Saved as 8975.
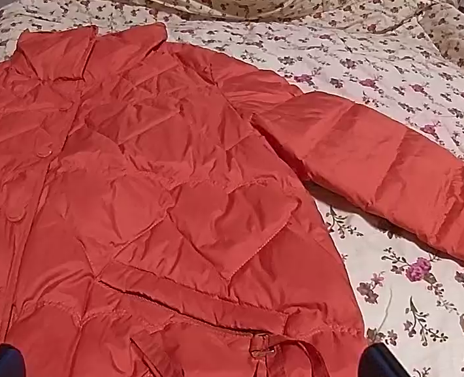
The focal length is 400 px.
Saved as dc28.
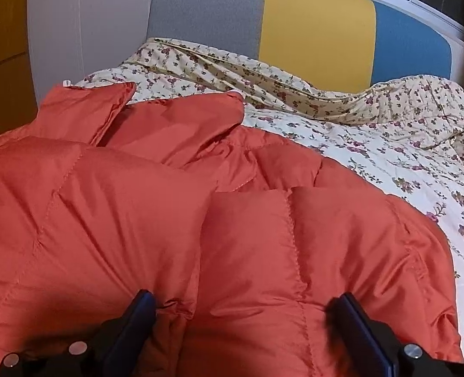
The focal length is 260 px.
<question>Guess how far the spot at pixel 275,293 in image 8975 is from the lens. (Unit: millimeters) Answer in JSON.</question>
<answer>{"value_mm": 278}</answer>
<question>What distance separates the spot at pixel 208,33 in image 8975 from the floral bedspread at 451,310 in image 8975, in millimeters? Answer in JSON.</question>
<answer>{"value_mm": 693}</answer>
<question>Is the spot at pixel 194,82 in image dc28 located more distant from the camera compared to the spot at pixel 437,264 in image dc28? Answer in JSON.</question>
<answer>{"value": true}</answer>
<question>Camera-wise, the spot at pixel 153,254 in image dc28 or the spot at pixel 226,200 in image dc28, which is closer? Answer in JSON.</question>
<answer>{"value": "spot at pixel 153,254 in image dc28"}</answer>
